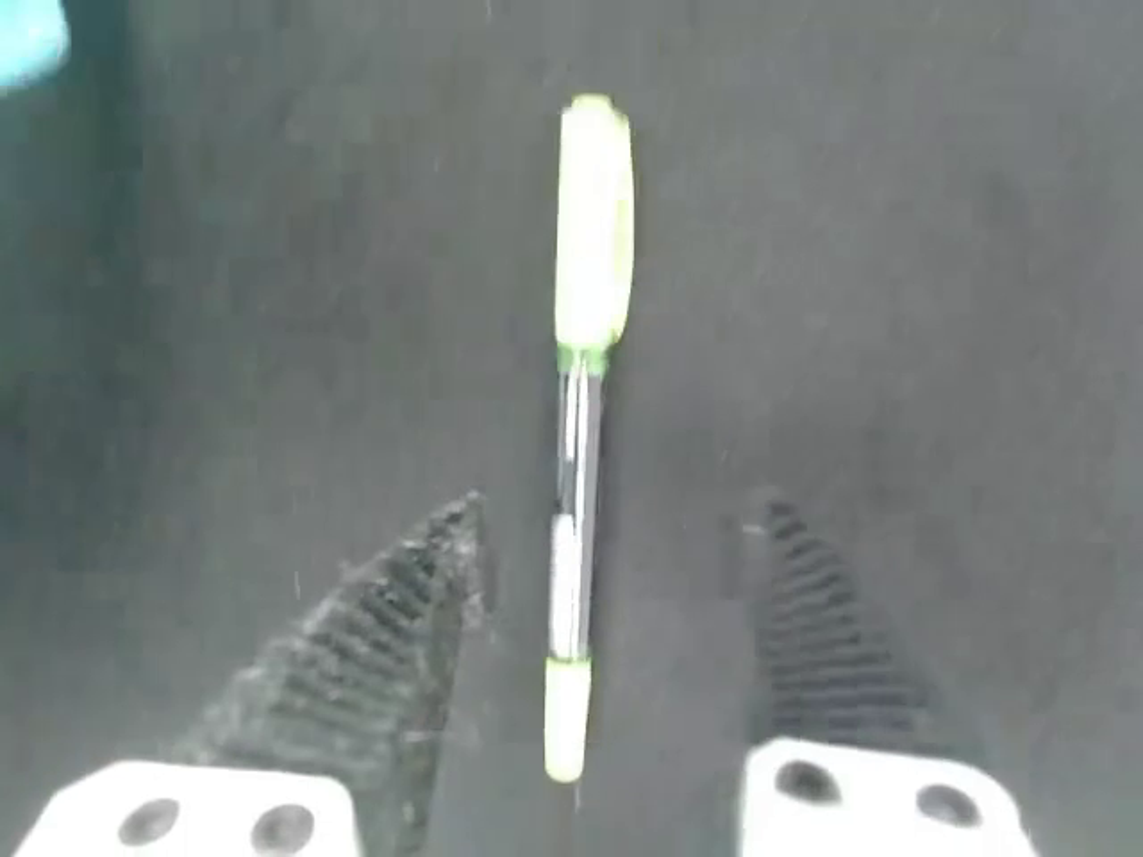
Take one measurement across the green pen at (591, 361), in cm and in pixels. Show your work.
Actual size ≈ 15.7 cm
Opposite edges: (580, 779), (599, 96)
Size in pixels = sqrt((599 - 580)^2 + (779 - 96)^2) = 683 px
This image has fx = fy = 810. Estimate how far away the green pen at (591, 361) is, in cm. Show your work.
Depth = focal length * actual size / size in pixels = 810 * 15.7 / 683 = 18.6 cm
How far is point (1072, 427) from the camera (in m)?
0.19
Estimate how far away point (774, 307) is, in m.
0.18
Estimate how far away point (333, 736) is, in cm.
8.7
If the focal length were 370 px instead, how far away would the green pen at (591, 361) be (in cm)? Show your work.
Depth = focal length * actual size / size in pixels = 370 * 15.7 / 683 = 8.5 cm
